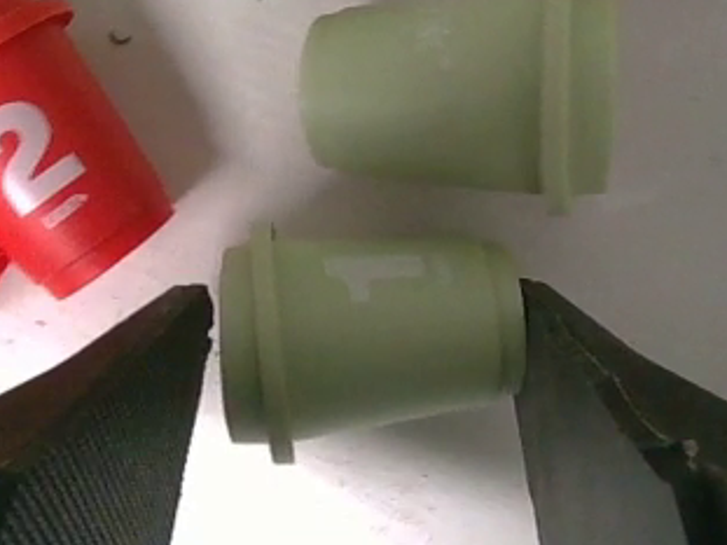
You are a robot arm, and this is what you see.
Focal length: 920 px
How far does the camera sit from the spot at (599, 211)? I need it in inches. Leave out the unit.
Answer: 6.0
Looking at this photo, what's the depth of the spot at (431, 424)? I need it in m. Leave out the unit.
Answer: 0.161
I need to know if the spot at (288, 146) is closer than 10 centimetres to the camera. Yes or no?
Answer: no
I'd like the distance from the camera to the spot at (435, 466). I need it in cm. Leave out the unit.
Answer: 16.2
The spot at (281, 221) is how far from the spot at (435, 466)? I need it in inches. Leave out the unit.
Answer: 2.0
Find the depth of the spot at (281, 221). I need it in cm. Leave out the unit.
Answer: 15.8
